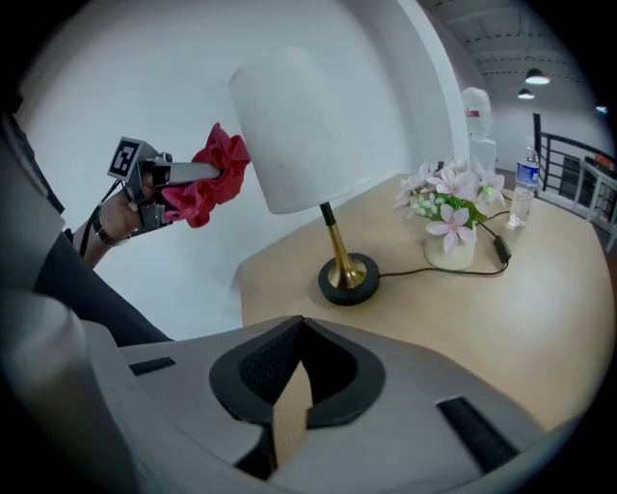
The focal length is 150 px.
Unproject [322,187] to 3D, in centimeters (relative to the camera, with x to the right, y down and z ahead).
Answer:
(1.6, -5.6, 13.5)

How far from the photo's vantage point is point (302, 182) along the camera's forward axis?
0.137 meters

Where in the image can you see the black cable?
(462, 272)

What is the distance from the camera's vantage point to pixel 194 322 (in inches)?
23.21

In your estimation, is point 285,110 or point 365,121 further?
point 365,121

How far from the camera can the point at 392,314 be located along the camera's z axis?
214mm

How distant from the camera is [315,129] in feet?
0.376

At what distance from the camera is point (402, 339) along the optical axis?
0.576 ft

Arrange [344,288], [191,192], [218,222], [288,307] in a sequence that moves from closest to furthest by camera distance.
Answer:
[191,192] → [344,288] → [288,307] → [218,222]

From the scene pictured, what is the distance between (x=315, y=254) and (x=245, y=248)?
315mm

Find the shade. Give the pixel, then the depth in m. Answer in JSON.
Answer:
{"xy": [298, 125], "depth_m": 0.113}

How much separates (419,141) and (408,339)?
3.972 feet

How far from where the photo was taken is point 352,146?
0.417ft

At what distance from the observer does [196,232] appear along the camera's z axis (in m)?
0.482

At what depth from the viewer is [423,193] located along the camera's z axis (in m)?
0.190

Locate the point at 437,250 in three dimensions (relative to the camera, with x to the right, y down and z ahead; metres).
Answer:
(0.253, 0.010, 0.224)

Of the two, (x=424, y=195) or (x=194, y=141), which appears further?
(x=194, y=141)

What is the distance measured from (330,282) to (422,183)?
254mm

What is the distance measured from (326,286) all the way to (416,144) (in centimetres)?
118.3
